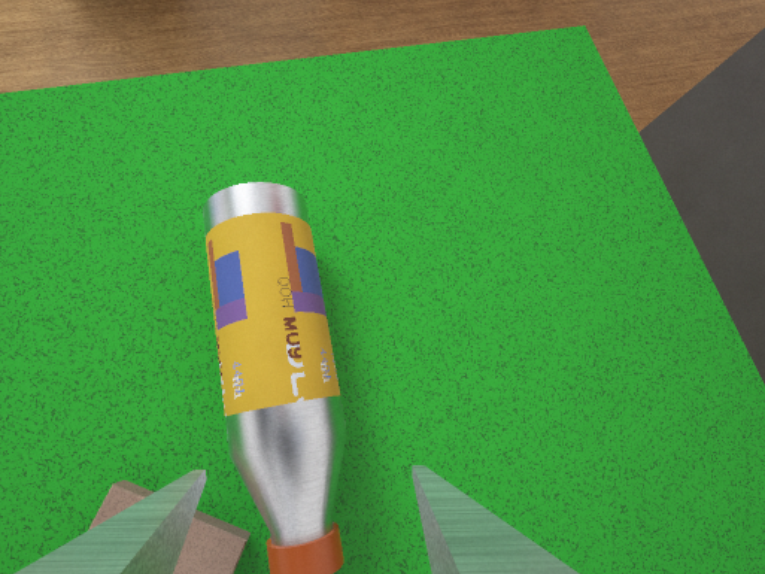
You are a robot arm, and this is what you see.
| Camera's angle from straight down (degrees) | 22 |
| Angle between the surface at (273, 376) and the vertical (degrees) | 86 |
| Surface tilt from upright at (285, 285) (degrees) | 71 |
